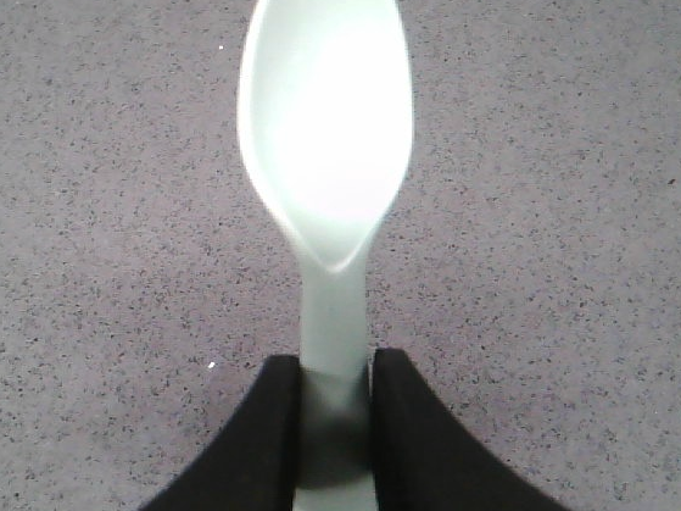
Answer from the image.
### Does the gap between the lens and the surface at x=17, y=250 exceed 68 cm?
No

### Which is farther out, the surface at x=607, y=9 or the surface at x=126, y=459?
The surface at x=607, y=9

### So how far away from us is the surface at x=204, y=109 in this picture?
About 43 cm

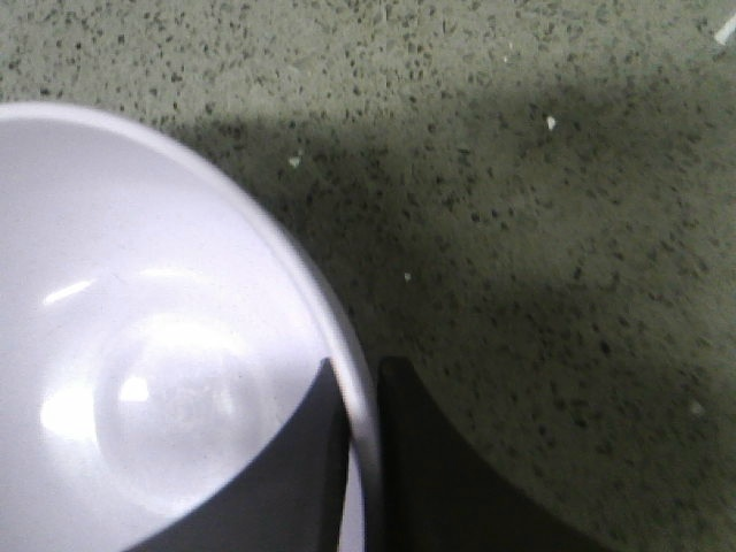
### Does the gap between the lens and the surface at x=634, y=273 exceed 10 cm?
Yes

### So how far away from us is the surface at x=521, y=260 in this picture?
About 16 cm

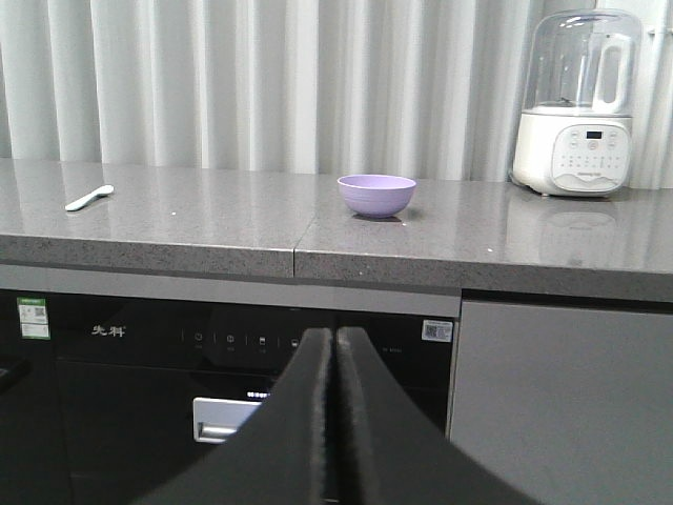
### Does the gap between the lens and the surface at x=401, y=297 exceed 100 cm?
No

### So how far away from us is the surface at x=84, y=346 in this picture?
About 80 cm

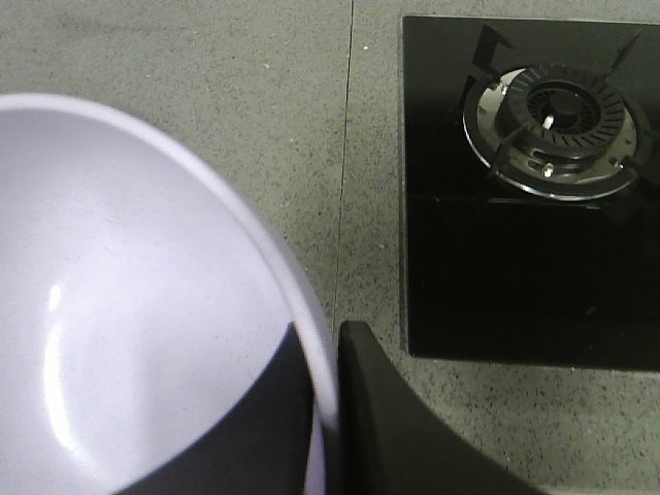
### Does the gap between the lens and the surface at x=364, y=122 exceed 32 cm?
Yes

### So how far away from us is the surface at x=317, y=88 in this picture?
About 58 cm

